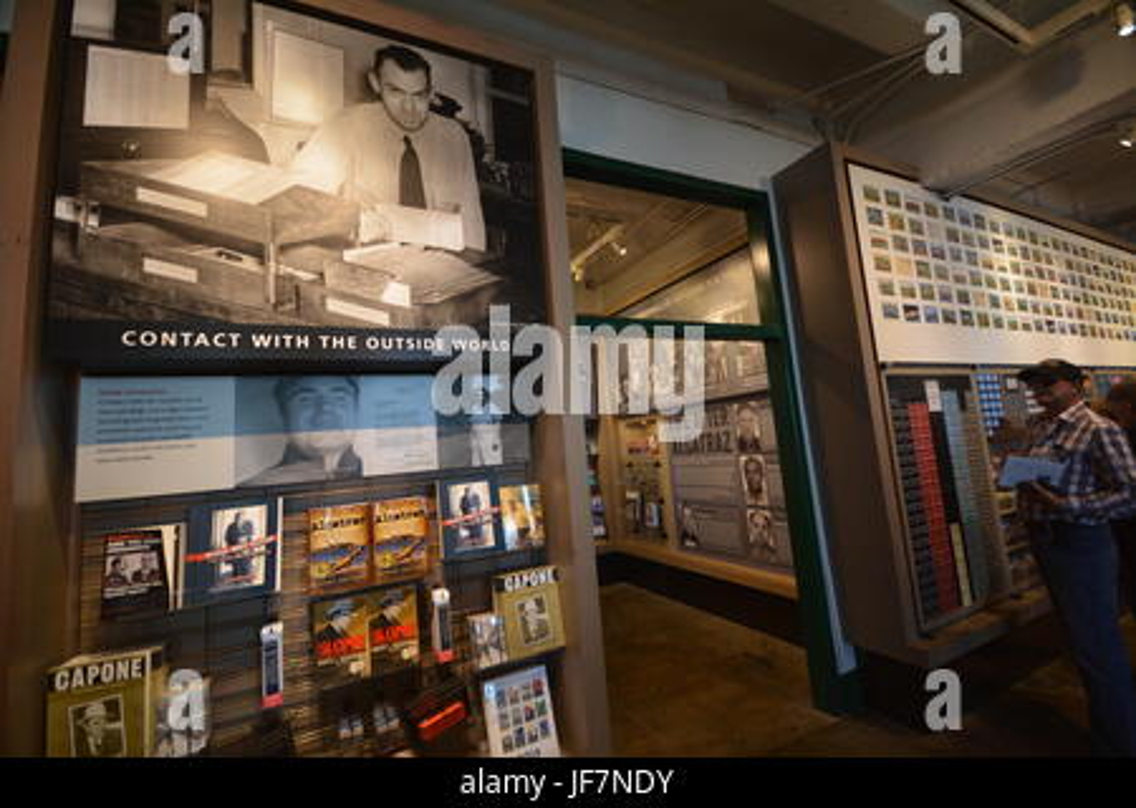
<question>How far does the camera sit from the book cover located at [104, 703]?</question>
<answer>Approx. 102.8 cm</answer>
<question>How far is the surface at [405, 135] from where the picture was taken?</question>
<answer>Approx. 135.4 cm</answer>
<question>I need to know: is the surface at [521, 528] over 300 cm from the camera?</question>
<answer>No</answer>
<question>Q: distance between the book cover located at [104, 703] and the surface at [405, 135]?</question>
<answer>Approx. 138.9 cm</answer>
<question>How far back from the lens is the surface at [92, 458]?</question>
<answer>Approx. 114.4 cm</answer>
